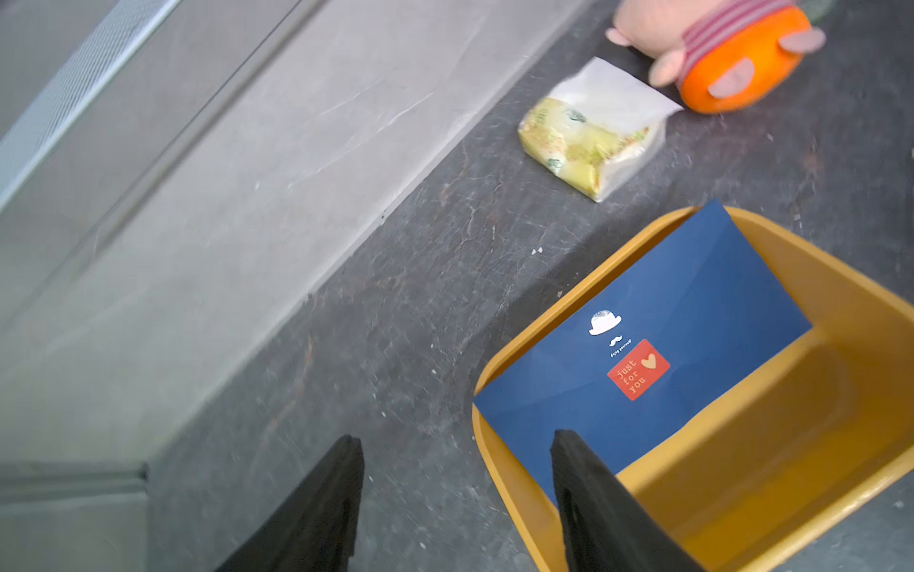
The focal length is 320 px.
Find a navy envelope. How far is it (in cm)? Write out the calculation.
Location: (700, 299)
Endpoints: (514, 454), (764, 262)
Span in pixels = √((764 - 514)² + (454 - 262)²) = 315 px
Physical span ≈ 20.7 cm
Depth = focal length × physical span / span in pixels = 320 × 20.7 / 315 = 21.0 cm
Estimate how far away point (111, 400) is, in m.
0.441
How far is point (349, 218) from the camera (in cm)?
47.2
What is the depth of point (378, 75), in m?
0.390
